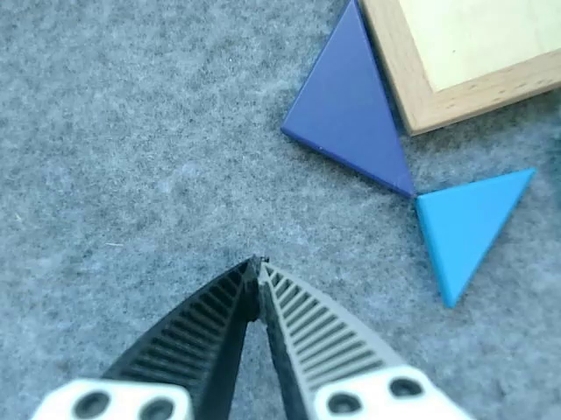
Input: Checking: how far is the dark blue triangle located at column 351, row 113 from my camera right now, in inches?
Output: 4.8
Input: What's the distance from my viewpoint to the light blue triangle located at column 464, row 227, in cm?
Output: 11.4
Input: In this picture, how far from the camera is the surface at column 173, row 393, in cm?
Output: 7.0
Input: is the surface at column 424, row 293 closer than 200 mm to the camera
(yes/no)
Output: Yes.
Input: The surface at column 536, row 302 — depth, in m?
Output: 0.117
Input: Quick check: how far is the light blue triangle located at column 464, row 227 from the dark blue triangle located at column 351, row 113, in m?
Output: 0.047
